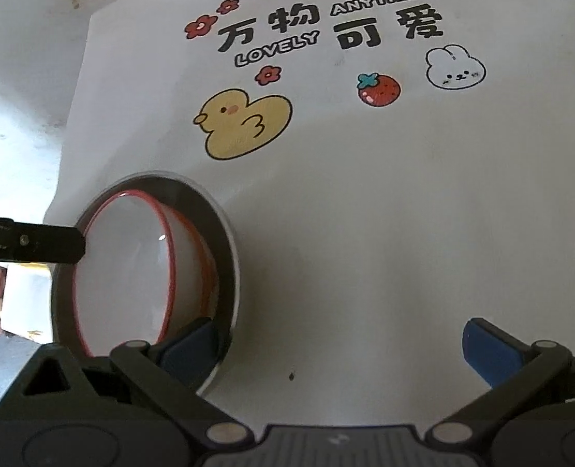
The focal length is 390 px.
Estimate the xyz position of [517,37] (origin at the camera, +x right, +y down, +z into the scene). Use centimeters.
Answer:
(16.0, -14.3, 21.2)

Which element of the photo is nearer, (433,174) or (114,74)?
(433,174)

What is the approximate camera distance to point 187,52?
29.5 cm

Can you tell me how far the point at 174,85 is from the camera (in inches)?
11.22

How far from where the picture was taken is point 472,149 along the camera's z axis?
19.8 cm

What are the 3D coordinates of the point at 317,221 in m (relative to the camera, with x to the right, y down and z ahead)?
(0.016, -0.006, 0.213)

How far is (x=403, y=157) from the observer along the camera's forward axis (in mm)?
209

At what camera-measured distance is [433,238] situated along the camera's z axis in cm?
19.0

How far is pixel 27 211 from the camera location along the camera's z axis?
808mm

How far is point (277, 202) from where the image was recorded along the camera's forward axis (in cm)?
22.4

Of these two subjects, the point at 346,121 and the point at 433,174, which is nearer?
the point at 433,174

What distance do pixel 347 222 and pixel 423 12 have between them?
17.6cm

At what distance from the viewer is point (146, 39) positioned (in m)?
0.32

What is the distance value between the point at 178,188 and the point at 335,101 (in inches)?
4.56

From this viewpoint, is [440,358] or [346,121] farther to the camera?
[346,121]

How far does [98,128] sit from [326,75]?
0.20 meters

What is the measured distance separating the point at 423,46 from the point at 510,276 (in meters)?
0.17

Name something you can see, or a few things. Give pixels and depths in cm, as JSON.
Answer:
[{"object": "metal bowl", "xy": [227, 252], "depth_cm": 17.0}, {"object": "white printed cloth", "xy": [491, 189], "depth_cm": 18.8}]
